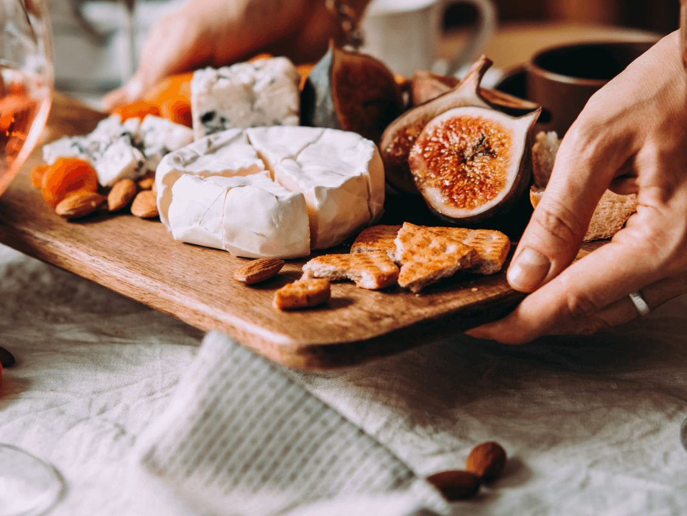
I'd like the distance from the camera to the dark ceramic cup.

Approx. 0.743 m

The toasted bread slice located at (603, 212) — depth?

Approx. 0.619 m

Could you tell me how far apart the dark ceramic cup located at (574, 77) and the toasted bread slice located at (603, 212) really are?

Approx. 0.137 m

